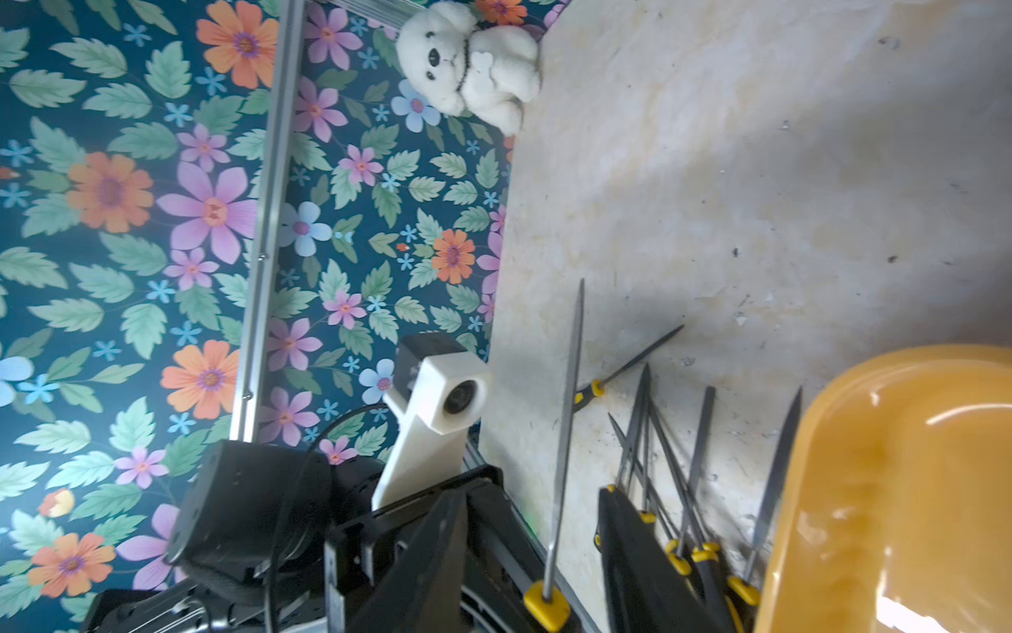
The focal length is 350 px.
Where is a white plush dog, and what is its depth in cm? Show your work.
Pixel: (469, 69)
Edges: (398, 36), (537, 93)
Span in pixels = sqrt((537 - 398)**2 + (93 - 36)**2) = 150 px
True span ~ 22.4 cm
Distance = focal length * true span / span in pixels = 350 * 22.4 / 150 = 52.3 cm
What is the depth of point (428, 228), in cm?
69.2
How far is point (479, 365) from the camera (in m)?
0.167
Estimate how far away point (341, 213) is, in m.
0.625
